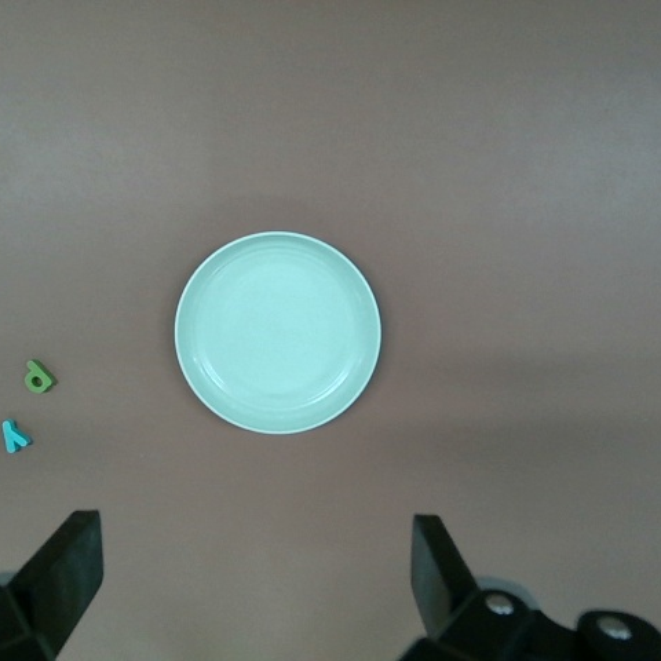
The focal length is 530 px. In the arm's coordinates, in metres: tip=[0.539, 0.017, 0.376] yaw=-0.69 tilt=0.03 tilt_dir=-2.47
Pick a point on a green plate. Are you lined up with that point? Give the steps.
Green plate: at (276, 327)
Where the gripper would land: (284, 337)
Error right in the image ~ -0.009 m
Error up in the image ~ 0.011 m
Image right, in the arm's axes = (cos(yaw), sin(yaw)) = (cos(-0.69), sin(-0.69)) = (0.771, -0.637)
Image up, in the arm's axes = (-sin(yaw), cos(yaw)) = (0.637, 0.771)
Move = error right * image right + error up * image up = -0.009 * (0.771, -0.637) + 0.011 * (0.637, 0.771) = (0.000, 0.014) m
New position = tip + move = (0.539, 0.017) + (0.000, 0.014) = (0.539, 0.031) m
Distance to move = sqrt(0.000**2 + 0.014**2) = 0.014 m
Lined up (within 0.02 m)? 0.014 < 0.02, so yes
